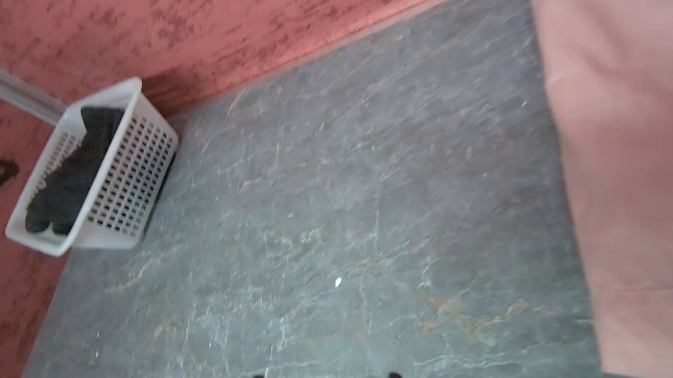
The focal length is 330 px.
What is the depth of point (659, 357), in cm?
15.9
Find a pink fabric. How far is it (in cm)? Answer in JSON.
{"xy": [667, 1], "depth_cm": 19.8}
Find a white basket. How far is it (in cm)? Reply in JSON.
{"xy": [119, 201], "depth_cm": 48.6}
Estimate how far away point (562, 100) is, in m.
0.218
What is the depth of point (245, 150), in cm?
46.3
